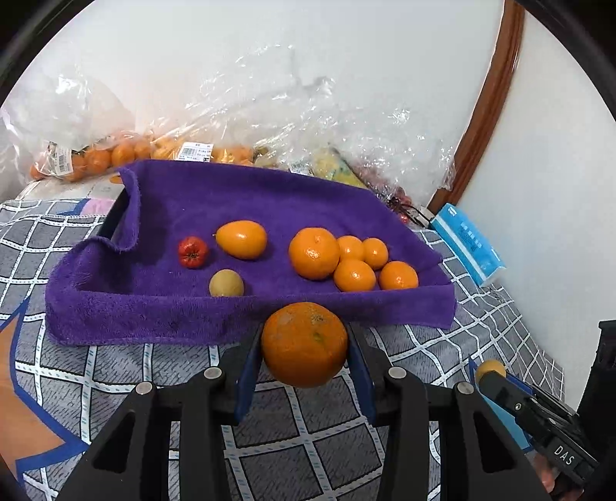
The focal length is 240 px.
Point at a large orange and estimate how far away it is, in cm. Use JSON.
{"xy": [303, 343], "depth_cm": 9.5}
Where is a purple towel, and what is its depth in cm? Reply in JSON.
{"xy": [153, 312], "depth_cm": 10.6}
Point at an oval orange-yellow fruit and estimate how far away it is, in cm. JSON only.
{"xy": [241, 239], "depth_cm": 18.3}
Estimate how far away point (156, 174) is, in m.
0.215
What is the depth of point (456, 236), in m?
0.355
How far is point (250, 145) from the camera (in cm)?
33.0
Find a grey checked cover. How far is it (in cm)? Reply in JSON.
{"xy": [116, 369], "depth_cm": 9.6}
